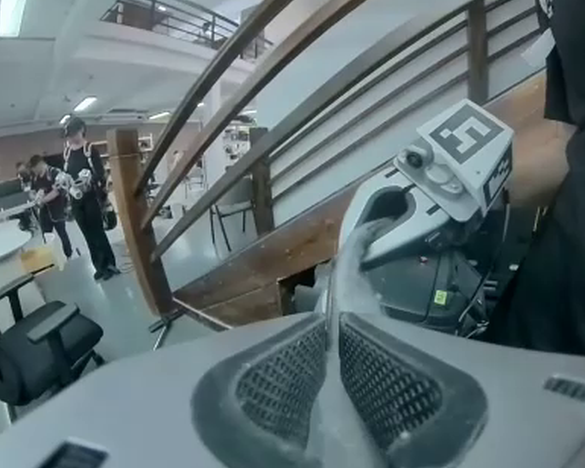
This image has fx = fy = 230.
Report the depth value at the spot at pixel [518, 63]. About 974 mm.
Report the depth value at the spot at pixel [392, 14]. About 1297 mm.
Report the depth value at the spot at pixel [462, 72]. About 1246 mm.
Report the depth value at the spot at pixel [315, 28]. About 505 mm.
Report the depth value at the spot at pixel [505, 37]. About 954 mm.
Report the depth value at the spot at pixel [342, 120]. About 1926 mm.
